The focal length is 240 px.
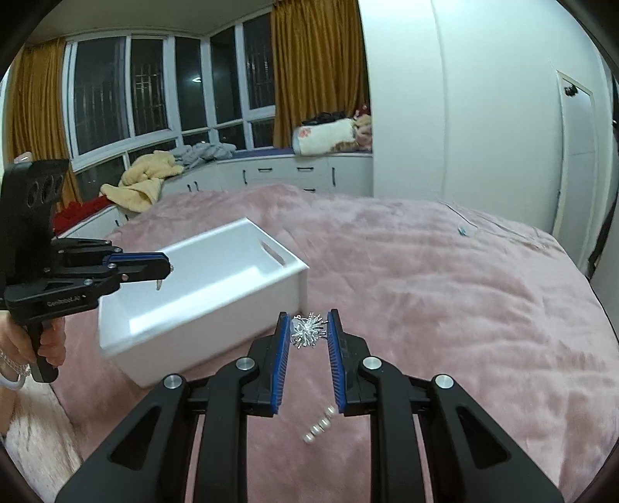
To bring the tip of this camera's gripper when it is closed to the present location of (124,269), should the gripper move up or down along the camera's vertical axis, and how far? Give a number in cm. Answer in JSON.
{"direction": "up", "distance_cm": 2.7}

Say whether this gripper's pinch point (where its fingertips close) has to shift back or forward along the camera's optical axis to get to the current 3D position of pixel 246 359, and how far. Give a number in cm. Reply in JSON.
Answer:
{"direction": "back", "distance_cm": 4.7}

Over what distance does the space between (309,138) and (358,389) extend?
5.511 feet

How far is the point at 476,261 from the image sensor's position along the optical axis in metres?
0.411

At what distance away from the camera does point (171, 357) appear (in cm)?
24.7

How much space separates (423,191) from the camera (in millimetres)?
1146

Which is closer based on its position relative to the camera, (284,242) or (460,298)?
(460,298)

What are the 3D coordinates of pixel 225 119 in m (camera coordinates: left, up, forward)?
(1.018, 1.670, 2.410)

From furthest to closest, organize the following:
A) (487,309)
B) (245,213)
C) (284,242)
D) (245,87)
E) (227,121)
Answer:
1. (227,121)
2. (245,87)
3. (245,213)
4. (284,242)
5. (487,309)

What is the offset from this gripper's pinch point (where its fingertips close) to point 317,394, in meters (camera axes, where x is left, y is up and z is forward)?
(-0.008, -0.126, 0.121)

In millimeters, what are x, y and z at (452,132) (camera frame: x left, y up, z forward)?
(-728, 636, 924)

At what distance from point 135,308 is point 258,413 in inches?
15.72

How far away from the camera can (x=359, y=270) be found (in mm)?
445

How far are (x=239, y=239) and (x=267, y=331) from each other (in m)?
0.176

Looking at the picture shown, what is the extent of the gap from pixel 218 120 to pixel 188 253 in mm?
2823

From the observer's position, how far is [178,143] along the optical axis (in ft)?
6.895

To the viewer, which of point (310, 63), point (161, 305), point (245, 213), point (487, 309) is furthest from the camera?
point (310, 63)

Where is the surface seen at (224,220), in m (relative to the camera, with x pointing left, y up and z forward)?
(0.221, 0.096, 0.588)

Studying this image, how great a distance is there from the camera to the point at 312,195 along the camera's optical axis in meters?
0.821

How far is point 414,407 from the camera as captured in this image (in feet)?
0.211

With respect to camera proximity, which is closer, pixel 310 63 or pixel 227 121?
pixel 310 63

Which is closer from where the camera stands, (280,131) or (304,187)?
(304,187)

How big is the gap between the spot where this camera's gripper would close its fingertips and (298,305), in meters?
0.233

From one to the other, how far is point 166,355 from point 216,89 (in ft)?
10.186

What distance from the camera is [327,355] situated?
29.7 cm

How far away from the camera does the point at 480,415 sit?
0.151ft

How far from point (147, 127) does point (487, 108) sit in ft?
9.268
